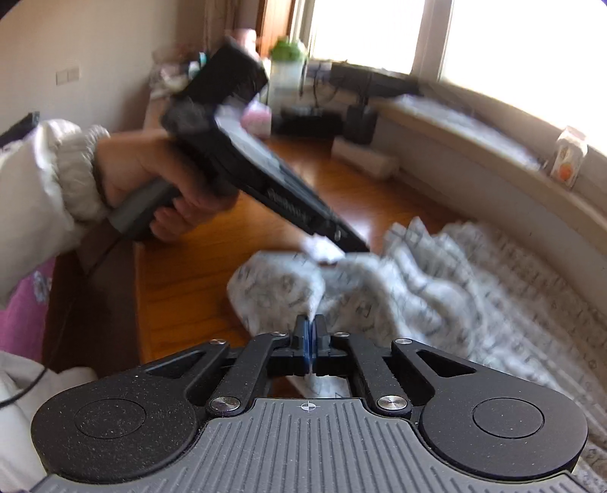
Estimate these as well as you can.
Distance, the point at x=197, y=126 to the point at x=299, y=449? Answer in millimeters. Straight line: 182 millimeters.
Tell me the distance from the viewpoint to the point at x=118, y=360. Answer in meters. It's 0.764 meters away.
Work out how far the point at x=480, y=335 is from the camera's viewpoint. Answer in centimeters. The camera is 17.3 centimeters from the point at x=480, y=335.
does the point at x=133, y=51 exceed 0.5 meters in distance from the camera yes
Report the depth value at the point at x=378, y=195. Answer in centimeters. Approximately 37.7 centimeters.
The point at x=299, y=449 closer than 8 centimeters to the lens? yes
